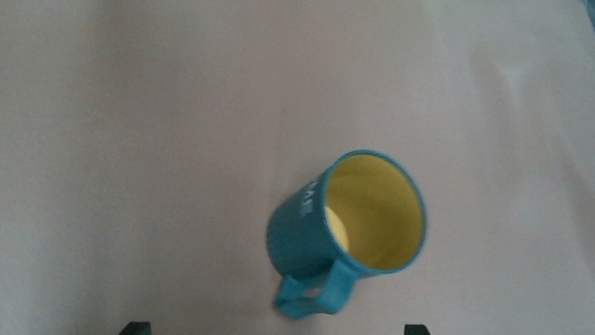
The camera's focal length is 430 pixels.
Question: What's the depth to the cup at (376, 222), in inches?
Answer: Around 11.4 inches.

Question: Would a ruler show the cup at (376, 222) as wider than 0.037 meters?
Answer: Yes.

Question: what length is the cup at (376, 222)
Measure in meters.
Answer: Around 0.102 meters.

